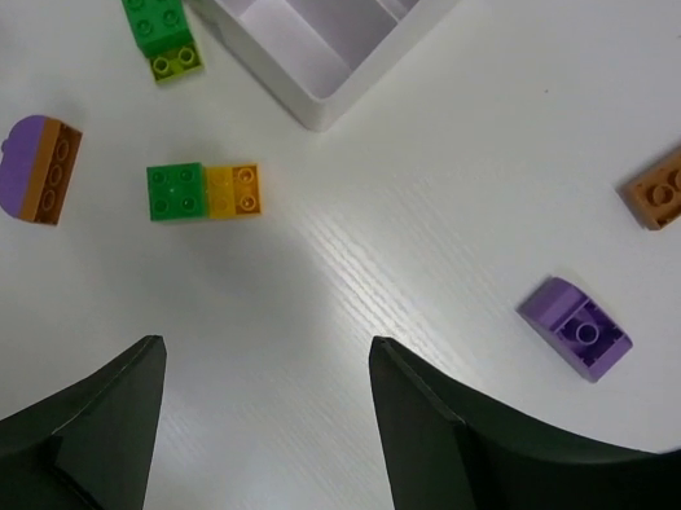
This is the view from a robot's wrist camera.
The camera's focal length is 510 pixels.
Input: If I flick the purple brick at x=565, y=316 sideways toward whichever left-or-right border of the image is farthest, does it go right or left?
Output: left
Input: To crop the purple brick at x=565, y=316 out of this picture while leaving the green studded plastic brick at x=176, y=187 in, which edge, right or left, should the crop come from?
Output: right
